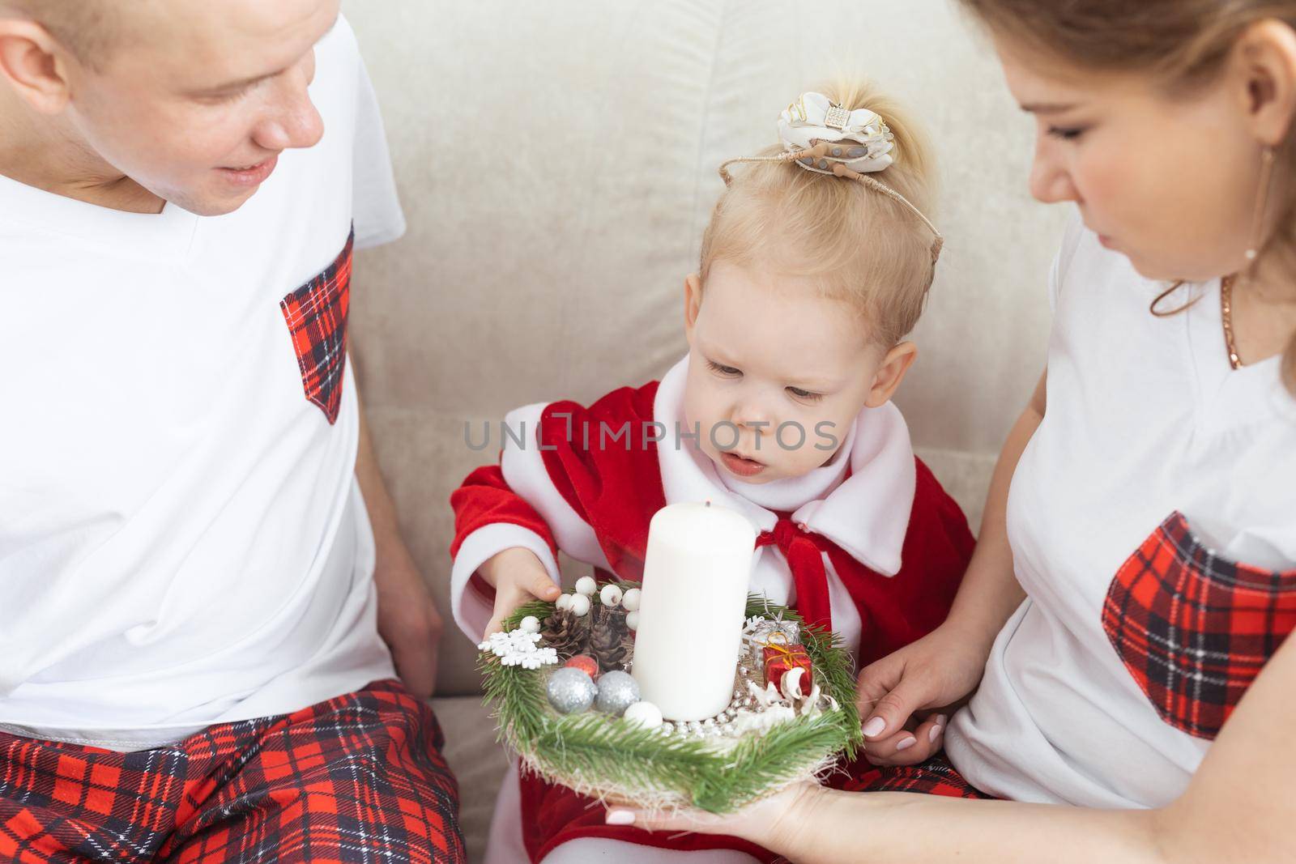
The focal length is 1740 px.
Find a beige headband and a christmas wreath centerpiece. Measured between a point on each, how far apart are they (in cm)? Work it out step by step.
Beige headband: pixel (839, 148), depth ≈ 112.9 cm
Christmas wreath centerpiece: pixel (630, 734), depth ≈ 93.7 cm
Offset across the image ≈ 37.1 cm
Depth offset = 112.9 - 93.7 = 19.2 cm
Total distance = √(offset across the image² + depth offset²) = √(37.1² + 19.2²) = 41.8 cm
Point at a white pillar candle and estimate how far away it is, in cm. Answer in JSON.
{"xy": [693, 609], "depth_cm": 95.4}
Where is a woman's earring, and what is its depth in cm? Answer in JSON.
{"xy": [1261, 201], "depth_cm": 87.5}
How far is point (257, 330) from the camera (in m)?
1.156
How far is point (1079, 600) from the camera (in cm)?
102.2
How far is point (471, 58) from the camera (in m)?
1.393
